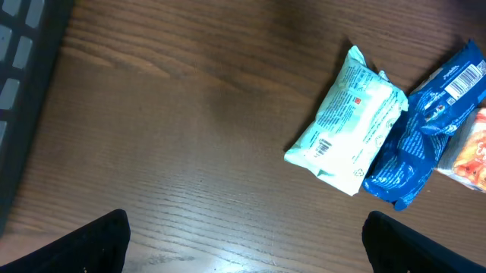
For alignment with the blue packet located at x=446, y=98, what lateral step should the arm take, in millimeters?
Right 202 millimeters
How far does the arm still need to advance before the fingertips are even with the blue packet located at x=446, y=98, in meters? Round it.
Approximately 0.17 meters
